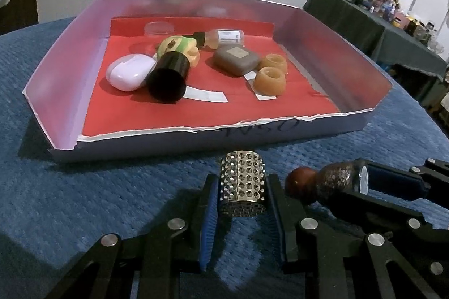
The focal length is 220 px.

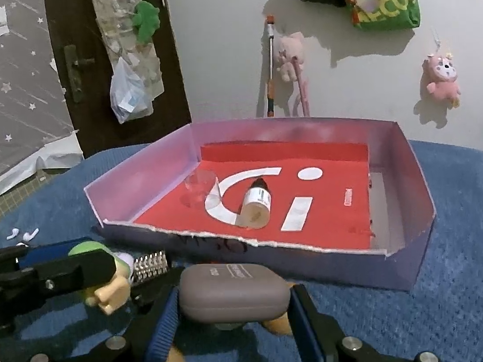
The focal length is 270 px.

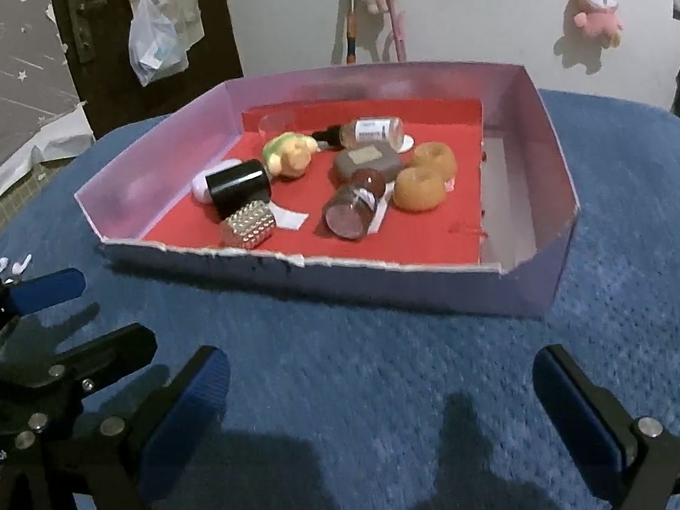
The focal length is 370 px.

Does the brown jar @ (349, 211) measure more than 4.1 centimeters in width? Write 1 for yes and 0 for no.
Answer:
0
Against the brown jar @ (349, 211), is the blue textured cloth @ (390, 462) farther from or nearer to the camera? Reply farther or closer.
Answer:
closer
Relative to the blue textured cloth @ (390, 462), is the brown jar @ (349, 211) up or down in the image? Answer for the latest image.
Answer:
up
